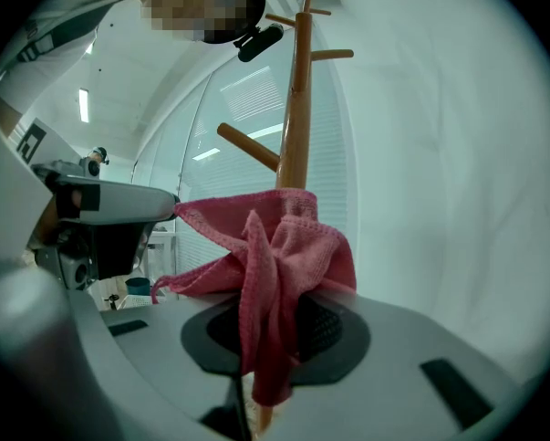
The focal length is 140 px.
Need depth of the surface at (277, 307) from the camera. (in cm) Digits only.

9.3

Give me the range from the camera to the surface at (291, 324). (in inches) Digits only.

3.6

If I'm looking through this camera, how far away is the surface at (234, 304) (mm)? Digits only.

77

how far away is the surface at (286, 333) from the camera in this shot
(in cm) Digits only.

9.0

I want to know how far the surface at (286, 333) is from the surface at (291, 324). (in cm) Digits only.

0.9

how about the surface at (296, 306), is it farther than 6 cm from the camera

Yep.

